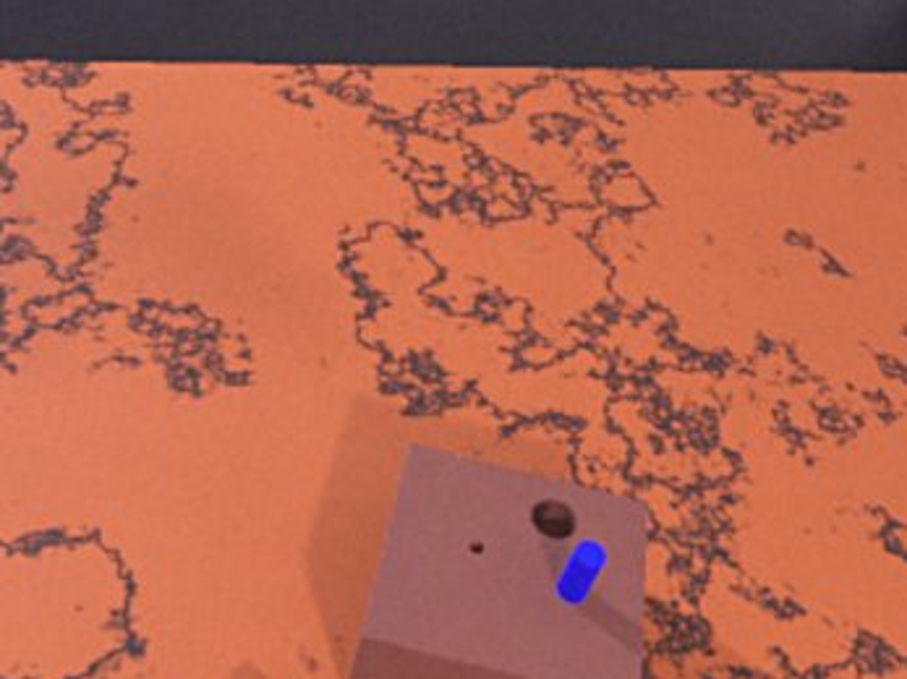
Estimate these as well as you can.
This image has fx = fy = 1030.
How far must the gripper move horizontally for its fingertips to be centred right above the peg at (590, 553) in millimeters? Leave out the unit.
113
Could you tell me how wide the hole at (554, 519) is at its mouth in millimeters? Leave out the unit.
14
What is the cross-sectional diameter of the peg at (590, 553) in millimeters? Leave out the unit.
8
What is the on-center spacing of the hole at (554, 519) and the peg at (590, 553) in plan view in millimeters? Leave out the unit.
24
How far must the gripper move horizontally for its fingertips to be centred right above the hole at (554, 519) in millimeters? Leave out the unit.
135
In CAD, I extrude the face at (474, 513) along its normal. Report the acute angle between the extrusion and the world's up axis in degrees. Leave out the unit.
0
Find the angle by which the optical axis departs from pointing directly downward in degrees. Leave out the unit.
46
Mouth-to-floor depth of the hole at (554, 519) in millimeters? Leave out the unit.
12
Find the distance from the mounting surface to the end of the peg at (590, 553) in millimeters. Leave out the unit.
19
